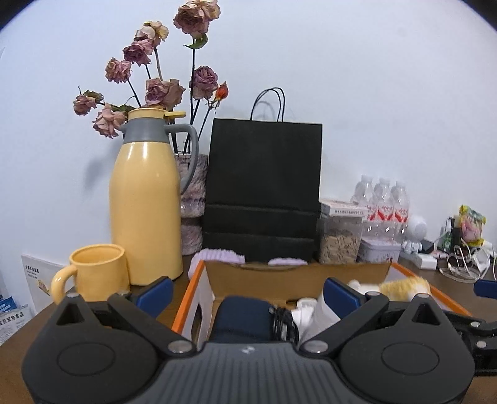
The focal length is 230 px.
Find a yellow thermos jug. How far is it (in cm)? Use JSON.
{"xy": [144, 202], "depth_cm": 34.4}
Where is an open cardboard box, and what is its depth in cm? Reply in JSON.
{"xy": [298, 273], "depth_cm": 34.0}
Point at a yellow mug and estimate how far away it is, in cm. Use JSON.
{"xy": [96, 272], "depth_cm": 26.4}
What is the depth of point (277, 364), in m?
0.052
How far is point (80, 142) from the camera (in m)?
0.584
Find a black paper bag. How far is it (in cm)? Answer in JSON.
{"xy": [263, 193], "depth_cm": 50.0}
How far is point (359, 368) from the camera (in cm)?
4.7
